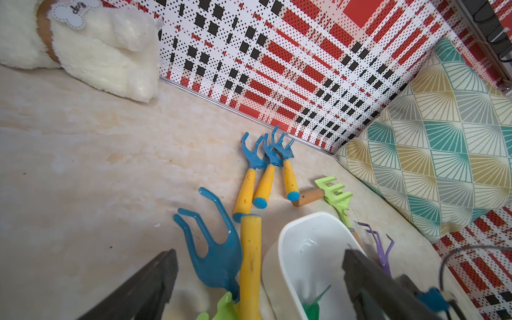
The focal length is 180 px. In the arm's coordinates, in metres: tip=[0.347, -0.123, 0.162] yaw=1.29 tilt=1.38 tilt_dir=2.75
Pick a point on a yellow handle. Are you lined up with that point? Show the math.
Yellow handle: pixel (250, 263)
Spot straight below the gripper: below the image
Offset right in the image ≈ 0.041 m
Offset up in the image ≈ 0.039 m
Image right, in the arm's axes = (cos(yaw), sin(yaw)) = (cos(1.29), sin(1.29)) = (0.277, 0.961)
Image up, in the arm's axes = (-sin(yaw), cos(yaw)) = (-0.961, 0.277)
Move = offset right × image right + offset up × image up = 0.041 × (0.277, 0.961) + 0.039 × (-0.961, 0.277) = (-0.026, 0.050) m
Goal = tip + move = (0.347, -0.123) + (-0.026, 0.050) = (0.321, -0.073) m
Distance to move = √((-0.026)² + 0.050²) = 0.056 m
Lined up (within 0.02 m)? 0.056 ≥ 0.02, so no
